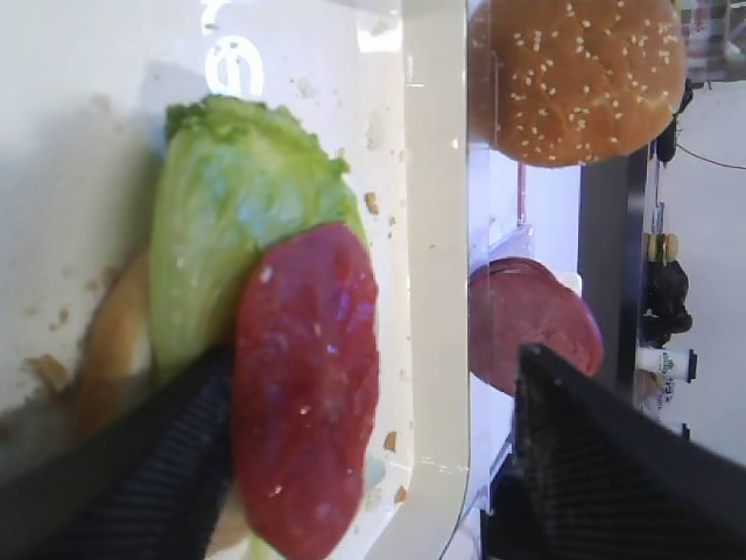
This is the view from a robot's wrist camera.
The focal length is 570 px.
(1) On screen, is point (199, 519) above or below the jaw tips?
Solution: Below
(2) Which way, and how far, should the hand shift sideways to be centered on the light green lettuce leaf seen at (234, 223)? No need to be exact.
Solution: 3 centimeters left
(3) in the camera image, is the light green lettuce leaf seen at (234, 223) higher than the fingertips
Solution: Yep
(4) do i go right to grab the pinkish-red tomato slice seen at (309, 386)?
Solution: Nope
